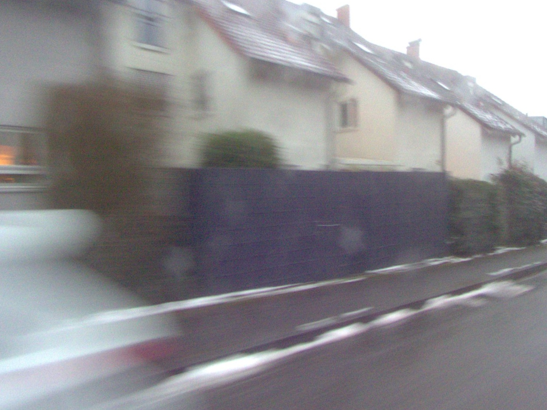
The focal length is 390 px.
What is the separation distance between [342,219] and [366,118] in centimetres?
914

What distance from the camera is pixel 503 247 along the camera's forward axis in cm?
1040

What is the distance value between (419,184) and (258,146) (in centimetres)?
363

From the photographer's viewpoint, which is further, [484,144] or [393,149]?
[484,144]

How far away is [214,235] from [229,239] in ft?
0.76

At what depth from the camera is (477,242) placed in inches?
357

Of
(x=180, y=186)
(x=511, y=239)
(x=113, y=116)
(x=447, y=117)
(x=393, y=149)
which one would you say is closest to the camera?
(x=113, y=116)

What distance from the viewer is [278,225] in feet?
19.1

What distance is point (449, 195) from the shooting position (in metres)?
9.31

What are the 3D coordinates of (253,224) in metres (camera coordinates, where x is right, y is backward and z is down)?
(-0.27, -5.55, 0.26)

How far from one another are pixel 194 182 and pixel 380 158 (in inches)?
402

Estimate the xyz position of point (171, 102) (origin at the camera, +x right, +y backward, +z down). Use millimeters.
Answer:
(-1358, -5321, -1339)

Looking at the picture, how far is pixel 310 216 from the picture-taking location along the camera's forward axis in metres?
6.16

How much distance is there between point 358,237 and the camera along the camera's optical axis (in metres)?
6.93

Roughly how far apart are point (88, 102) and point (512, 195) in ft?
38.2

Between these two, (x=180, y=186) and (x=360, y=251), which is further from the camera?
(x=360, y=251)

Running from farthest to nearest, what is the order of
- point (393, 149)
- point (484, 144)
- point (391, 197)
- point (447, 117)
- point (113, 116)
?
point (484, 144) > point (447, 117) > point (393, 149) > point (391, 197) > point (113, 116)

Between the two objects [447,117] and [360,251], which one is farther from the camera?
[447,117]

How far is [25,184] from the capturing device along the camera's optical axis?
188 centimetres

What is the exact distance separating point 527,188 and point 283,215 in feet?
30.6

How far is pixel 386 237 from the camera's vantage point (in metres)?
7.30

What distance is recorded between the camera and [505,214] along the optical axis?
440 inches

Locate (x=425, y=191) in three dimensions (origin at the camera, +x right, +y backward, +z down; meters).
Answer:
(3.27, -8.07, -0.27)
